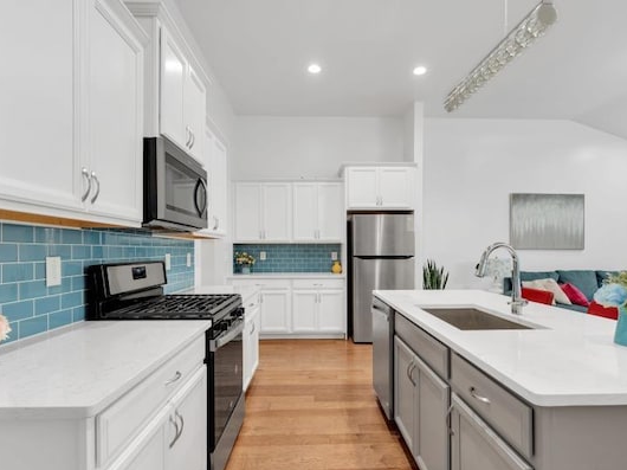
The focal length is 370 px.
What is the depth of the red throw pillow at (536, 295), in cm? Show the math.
Endpoints: (521, 293), (554, 298)
Actual size ≈ 26.8 cm
Apparent size = √((554 − 521)² + (298 − 293)²) = 33 px
Distance = focal length × actual size / apparent size = 370 × 26.8 / 33 = 300.5 cm
